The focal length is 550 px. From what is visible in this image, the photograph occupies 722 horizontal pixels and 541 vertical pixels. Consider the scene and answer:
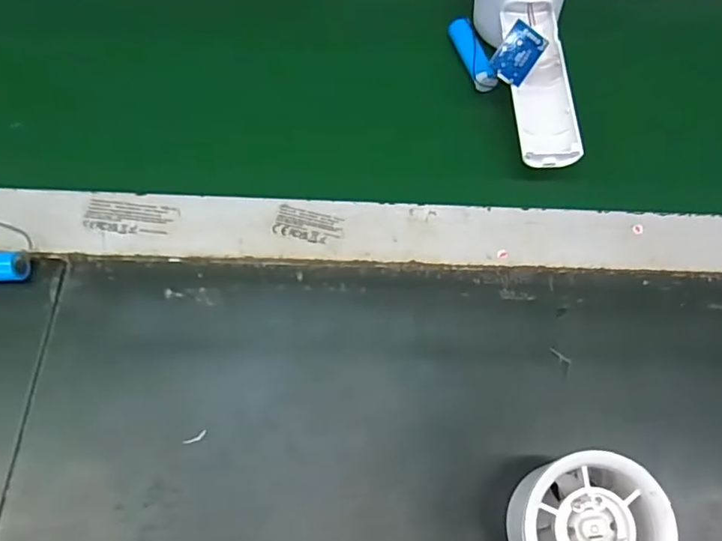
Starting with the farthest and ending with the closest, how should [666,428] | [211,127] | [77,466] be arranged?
[211,127]
[77,466]
[666,428]

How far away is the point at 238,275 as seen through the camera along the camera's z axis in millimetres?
305

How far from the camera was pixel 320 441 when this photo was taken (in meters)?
0.269

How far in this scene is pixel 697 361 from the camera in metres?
0.260

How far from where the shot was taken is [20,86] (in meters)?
0.956

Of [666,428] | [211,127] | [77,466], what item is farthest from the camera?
[211,127]

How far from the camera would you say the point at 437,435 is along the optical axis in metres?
0.266

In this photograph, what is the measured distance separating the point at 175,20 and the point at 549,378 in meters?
1.072

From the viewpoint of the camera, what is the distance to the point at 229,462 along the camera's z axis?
10.52 inches

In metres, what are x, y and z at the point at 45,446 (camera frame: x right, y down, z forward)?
(-0.141, 0.082, 0.280)

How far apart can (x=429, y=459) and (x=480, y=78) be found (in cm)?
22.8

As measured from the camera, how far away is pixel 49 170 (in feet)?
3.260

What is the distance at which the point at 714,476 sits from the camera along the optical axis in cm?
23.9

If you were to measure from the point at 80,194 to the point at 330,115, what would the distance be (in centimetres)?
96.6

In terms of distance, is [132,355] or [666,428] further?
[132,355]

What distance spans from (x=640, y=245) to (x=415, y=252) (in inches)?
5.00

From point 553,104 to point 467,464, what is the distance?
208mm

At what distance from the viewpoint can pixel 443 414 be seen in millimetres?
269

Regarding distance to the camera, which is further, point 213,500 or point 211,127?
point 211,127

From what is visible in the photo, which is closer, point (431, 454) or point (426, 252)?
point (431, 454)

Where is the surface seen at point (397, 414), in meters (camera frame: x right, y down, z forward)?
(0.020, 0.072, 0.271)

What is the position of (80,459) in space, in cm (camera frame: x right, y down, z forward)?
(-12.4, 8.8, 27.4)

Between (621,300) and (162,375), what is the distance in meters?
0.234
